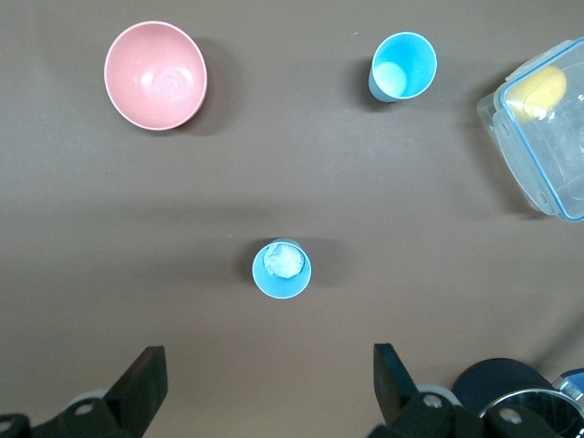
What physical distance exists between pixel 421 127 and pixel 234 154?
0.272 meters

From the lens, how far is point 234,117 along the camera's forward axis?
509 millimetres

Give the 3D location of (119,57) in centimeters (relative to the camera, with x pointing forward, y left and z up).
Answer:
(46.0, 22.9, 21.4)

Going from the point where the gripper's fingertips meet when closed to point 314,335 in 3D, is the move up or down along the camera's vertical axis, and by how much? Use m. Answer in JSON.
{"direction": "down", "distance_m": 0.122}

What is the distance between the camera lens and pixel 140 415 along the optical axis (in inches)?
4.89

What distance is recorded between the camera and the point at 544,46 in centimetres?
48.1

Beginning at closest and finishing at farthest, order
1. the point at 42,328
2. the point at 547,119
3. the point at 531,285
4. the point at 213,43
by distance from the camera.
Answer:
the point at 547,119, the point at 213,43, the point at 531,285, the point at 42,328

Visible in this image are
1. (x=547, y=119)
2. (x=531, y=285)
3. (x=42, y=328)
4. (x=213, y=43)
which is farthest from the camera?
(x=42, y=328)

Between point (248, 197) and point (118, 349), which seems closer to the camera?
point (248, 197)

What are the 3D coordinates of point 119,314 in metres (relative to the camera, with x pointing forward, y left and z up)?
(0.563, 0.281, -0.151)

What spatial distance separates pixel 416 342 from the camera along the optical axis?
55.3 centimetres

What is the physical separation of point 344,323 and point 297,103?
13.40 inches

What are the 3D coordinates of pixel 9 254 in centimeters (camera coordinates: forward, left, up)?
(55.2, 45.0, -5.3)

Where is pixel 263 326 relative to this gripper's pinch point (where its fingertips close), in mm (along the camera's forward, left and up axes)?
(394, 38, -107)

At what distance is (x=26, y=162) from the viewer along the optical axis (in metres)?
0.529

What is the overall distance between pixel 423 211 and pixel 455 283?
12.3cm

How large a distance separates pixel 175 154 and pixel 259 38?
20.4 centimetres

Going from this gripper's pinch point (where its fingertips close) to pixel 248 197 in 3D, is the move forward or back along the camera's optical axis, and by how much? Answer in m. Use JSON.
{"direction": "forward", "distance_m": 0.363}

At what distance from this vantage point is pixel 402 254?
0.532m

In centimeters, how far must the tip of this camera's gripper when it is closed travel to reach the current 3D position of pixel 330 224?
37.5

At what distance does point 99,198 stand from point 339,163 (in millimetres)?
366

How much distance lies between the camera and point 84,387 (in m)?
0.585

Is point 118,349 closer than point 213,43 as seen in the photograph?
No

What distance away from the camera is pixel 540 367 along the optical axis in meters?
0.553

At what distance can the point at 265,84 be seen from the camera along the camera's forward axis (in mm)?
501

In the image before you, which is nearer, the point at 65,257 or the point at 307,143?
the point at 307,143

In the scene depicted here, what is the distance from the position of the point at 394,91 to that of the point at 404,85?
0.016 metres
